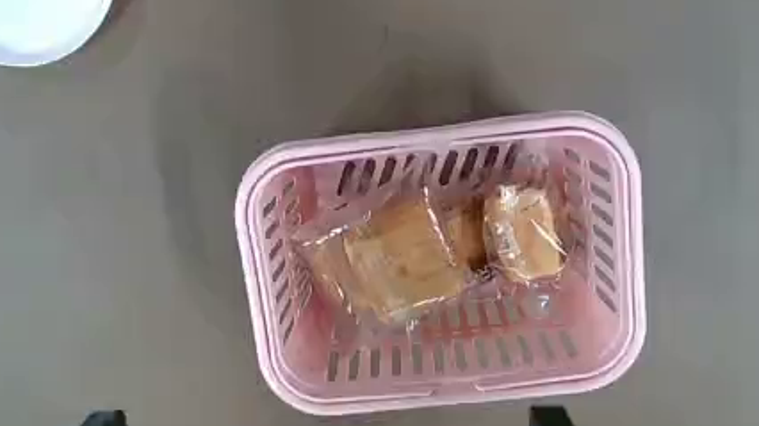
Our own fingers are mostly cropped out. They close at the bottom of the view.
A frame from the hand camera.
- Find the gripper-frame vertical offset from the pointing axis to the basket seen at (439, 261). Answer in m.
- down by 0.050 m
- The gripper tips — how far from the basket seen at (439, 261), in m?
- 0.346 m
